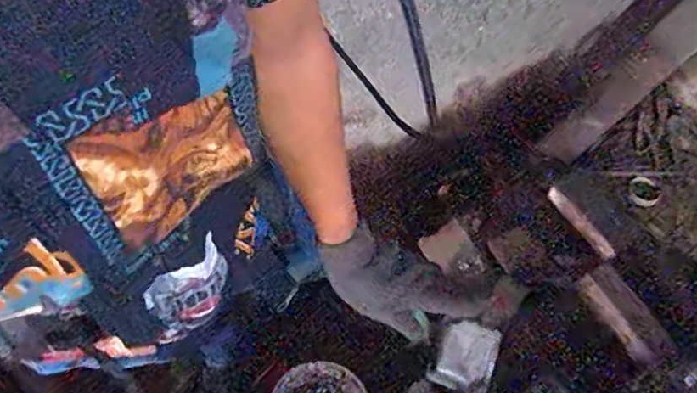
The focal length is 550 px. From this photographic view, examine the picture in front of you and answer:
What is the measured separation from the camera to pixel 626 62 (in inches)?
47.38

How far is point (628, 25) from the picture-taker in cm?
119.9

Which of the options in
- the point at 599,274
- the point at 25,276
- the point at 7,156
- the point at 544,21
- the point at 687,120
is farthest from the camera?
the point at 687,120

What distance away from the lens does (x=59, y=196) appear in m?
0.273

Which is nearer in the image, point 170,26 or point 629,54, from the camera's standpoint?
point 170,26

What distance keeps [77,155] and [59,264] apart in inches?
3.37

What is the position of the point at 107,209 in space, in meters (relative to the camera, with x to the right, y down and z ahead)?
(-0.131, 0.007, 0.300)

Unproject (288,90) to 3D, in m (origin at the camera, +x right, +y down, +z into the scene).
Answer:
(-0.049, -0.086, 0.444)

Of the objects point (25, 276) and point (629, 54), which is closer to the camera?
point (25, 276)

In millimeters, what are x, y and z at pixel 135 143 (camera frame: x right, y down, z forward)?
(-107, -27, 278)

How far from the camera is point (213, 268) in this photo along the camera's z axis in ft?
1.583

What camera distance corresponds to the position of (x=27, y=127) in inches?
9.15

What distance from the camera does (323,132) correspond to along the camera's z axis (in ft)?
1.549

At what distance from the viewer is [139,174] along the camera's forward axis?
0.294 meters

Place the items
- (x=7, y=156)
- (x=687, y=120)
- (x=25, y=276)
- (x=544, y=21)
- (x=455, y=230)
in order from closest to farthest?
(x=7, y=156), (x=25, y=276), (x=455, y=230), (x=544, y=21), (x=687, y=120)

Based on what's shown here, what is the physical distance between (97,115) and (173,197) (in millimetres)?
102

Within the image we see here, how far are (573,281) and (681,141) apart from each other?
0.940 metres

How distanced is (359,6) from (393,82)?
0.156 metres

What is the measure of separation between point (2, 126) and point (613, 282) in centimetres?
73.4

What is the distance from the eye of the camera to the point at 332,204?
530mm

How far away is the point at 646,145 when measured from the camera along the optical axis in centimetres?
147.0

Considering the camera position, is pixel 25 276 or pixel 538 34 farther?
pixel 538 34

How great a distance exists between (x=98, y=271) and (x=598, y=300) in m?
0.632
